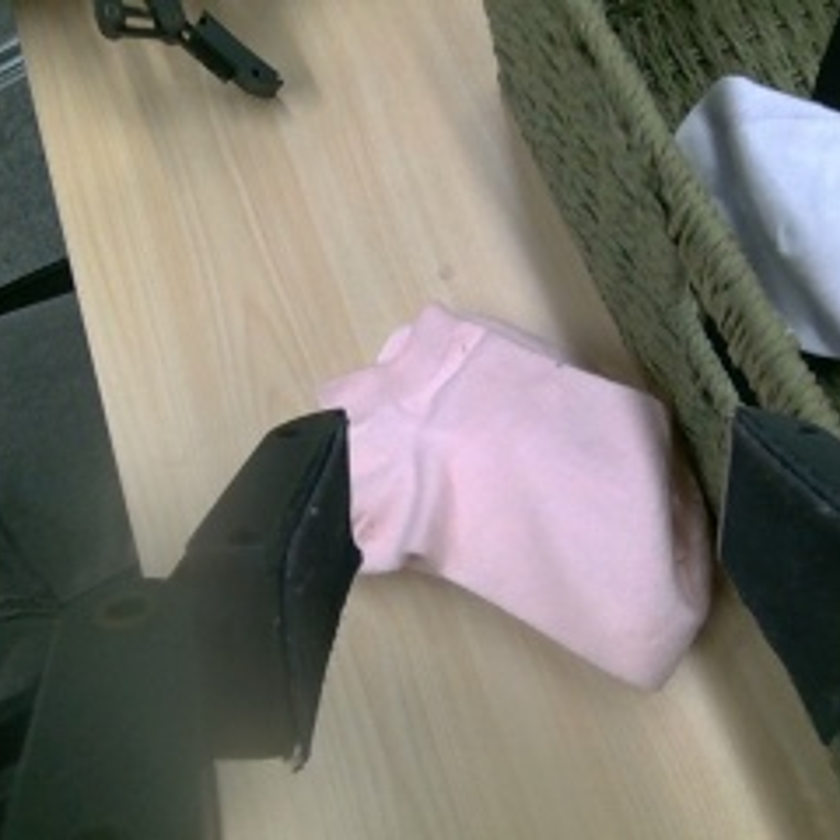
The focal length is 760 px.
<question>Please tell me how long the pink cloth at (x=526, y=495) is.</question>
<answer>Maybe 146mm.</answer>
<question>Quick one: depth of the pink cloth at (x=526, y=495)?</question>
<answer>Roughly 239mm.</answer>
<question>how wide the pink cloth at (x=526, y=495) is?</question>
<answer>Best guess: 75mm.</answer>
